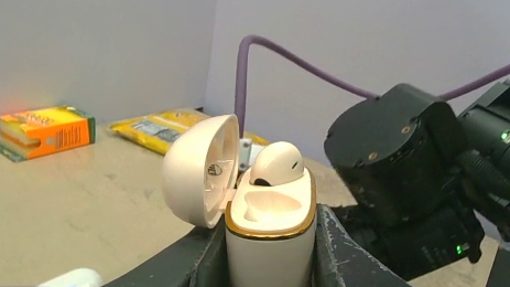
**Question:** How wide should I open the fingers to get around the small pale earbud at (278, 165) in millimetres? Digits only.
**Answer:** 15

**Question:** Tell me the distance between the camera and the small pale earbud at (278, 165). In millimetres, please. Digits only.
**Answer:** 124

